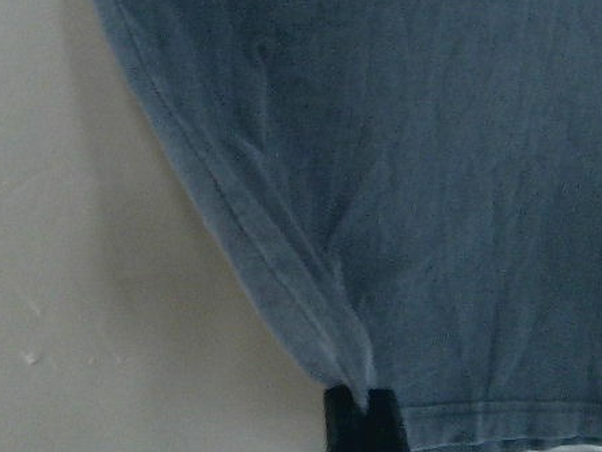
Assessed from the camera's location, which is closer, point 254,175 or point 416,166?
point 254,175

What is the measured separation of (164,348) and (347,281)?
6.9 cm

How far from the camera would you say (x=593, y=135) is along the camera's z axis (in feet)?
0.876

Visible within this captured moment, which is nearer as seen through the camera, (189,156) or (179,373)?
(189,156)

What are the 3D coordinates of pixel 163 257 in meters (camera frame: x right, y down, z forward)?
(-0.050, 0.011, 0.231)

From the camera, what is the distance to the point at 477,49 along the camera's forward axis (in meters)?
0.252

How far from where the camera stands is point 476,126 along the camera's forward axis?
0.250 meters

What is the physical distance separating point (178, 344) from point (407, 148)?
0.367ft

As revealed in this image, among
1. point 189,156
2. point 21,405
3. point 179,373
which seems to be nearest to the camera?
point 189,156

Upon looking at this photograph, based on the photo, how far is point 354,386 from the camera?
0.489 feet

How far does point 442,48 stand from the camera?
0.247 m

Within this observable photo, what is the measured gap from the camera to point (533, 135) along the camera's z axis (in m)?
0.258

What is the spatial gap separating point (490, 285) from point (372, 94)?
88 millimetres

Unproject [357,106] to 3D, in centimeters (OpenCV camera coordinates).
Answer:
(2.1, -4.5, 23.7)

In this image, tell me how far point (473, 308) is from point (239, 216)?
0.377ft

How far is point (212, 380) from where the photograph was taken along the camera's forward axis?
0.773ft

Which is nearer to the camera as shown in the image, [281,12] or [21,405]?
[21,405]

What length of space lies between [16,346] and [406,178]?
14.8cm

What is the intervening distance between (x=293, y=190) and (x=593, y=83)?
0.145 meters

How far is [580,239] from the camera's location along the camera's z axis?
0.866 feet

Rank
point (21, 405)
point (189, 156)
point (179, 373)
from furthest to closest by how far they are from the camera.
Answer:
point (179, 373), point (21, 405), point (189, 156)

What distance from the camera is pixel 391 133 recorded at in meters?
0.239

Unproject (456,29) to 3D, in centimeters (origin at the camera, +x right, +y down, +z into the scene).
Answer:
(6.2, -7.9, 24.9)
